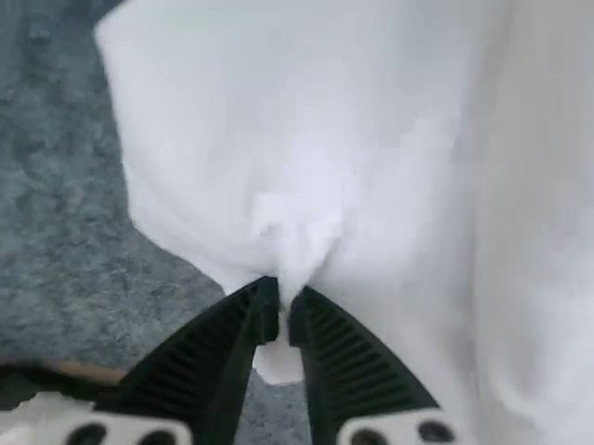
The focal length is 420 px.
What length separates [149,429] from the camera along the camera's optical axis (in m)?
0.073

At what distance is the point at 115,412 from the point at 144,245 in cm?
4.4

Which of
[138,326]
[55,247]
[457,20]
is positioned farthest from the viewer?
[138,326]

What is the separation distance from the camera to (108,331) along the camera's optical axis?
128 millimetres

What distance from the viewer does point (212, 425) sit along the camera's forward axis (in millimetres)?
79

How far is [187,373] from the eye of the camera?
9.0 centimetres

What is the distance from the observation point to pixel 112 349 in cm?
13.4

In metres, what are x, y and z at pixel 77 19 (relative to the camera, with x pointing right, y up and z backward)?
(-0.042, 0.037, -0.076)

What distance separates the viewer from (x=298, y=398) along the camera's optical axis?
0.477 ft

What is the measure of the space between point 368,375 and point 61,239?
8.1 cm

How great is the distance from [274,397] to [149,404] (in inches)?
2.87

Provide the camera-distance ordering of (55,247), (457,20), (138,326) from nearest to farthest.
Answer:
1. (457,20)
2. (55,247)
3. (138,326)

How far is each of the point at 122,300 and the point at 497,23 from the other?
0.115 meters

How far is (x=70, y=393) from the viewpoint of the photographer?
0.159m

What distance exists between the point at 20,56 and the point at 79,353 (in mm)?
93

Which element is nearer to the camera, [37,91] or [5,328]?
[37,91]

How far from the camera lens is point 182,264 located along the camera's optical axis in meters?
0.113

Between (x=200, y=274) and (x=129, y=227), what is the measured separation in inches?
0.87

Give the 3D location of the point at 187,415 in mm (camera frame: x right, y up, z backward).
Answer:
(-23, -37, -80)

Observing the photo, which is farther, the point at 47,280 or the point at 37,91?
the point at 47,280

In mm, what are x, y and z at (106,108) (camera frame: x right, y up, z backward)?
(-41, 24, -87)

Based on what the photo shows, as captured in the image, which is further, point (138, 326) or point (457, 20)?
point (138, 326)

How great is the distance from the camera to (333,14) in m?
0.078
